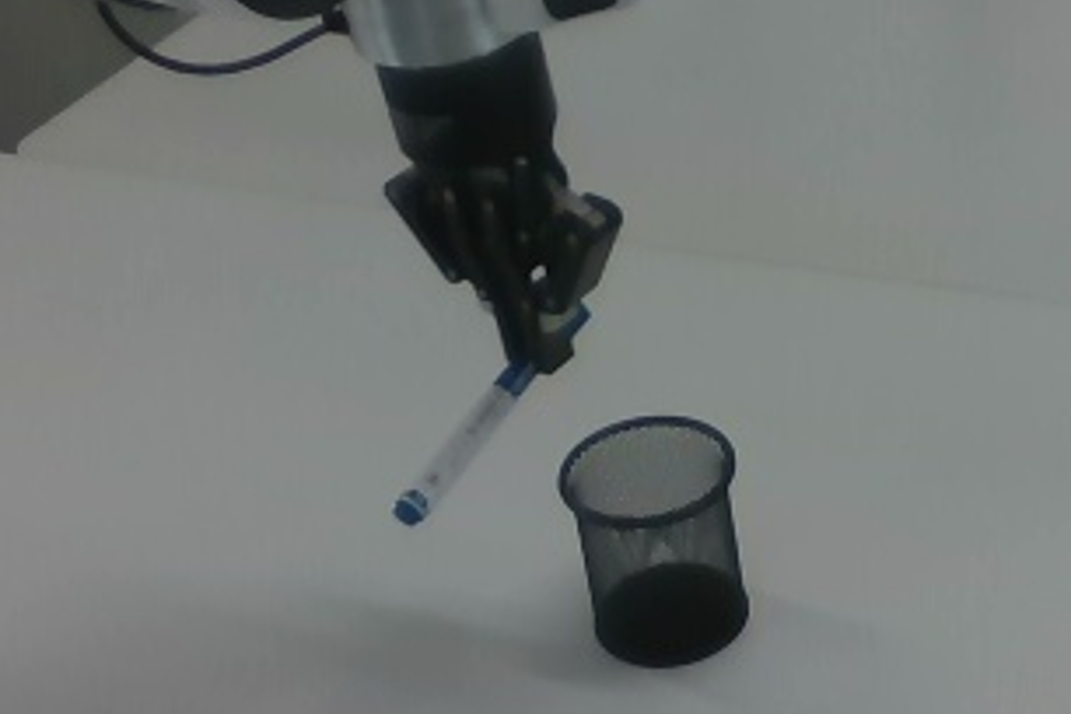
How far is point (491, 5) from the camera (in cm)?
89.1
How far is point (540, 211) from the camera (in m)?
0.956
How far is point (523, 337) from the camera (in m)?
1.034
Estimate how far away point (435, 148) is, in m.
0.932
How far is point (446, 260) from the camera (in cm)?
102.0
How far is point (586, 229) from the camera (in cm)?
94.2
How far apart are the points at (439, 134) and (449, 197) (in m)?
0.054
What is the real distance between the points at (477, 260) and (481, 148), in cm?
8.2
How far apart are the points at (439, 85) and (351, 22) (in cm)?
4.6
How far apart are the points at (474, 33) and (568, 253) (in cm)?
11.4
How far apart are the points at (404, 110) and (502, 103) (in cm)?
4.4
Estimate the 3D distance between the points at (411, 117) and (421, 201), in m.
0.086
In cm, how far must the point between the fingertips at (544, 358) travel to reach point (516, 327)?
2.2
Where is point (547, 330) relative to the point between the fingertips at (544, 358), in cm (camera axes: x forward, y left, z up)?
-2.7, -0.3, 1.3
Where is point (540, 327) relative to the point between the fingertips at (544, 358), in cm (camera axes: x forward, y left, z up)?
-2.8, 0.0, 1.5
